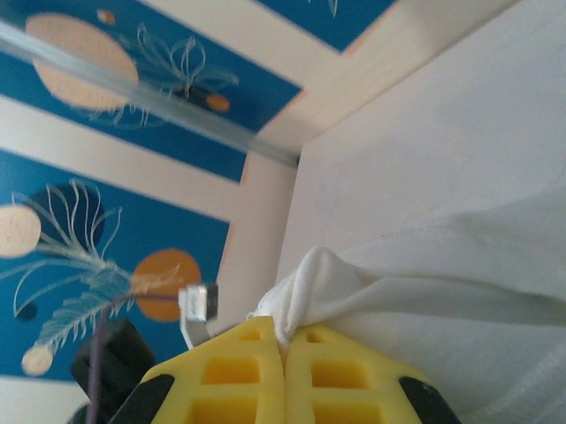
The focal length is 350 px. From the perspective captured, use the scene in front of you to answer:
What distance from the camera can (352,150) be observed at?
730 millimetres

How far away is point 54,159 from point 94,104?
15.8cm

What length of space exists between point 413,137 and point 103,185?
648 mm

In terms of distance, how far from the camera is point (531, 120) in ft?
1.323

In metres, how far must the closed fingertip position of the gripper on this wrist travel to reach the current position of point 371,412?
0.037

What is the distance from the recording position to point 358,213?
64.3 cm

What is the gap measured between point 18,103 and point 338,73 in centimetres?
67.1

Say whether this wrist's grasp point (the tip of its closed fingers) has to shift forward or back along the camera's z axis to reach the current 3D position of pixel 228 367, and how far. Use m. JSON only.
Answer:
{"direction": "back", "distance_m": 0.022}

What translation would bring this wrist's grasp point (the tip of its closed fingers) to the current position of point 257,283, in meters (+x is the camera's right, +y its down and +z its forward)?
(-0.061, 0.151, 0.796)

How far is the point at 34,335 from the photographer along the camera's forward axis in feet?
2.130

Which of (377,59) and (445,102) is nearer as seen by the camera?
(445,102)

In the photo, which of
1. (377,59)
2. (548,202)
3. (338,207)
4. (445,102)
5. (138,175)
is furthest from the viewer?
(138,175)

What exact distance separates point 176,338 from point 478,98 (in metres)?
0.733

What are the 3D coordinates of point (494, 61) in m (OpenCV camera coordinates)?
(0.296, -0.209, 0.477)

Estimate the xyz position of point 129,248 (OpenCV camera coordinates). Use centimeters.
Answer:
(-33.6, 8.1, 76.6)

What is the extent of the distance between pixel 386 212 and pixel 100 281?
1.940ft

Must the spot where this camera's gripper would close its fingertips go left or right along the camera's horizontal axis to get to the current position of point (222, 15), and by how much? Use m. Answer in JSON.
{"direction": "left", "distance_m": 0.103}

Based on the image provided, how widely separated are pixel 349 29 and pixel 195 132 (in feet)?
1.572

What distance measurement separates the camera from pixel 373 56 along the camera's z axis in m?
0.617

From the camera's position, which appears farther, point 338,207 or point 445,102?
point 338,207

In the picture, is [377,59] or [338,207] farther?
[338,207]

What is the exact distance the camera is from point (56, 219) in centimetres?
71.1

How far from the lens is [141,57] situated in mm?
742

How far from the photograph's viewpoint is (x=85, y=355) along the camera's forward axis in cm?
35.0

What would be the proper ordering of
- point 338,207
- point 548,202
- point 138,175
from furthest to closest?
point 138,175, point 338,207, point 548,202

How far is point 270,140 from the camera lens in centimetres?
95.7

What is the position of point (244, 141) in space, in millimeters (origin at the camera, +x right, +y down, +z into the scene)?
(-100, -192, 951)
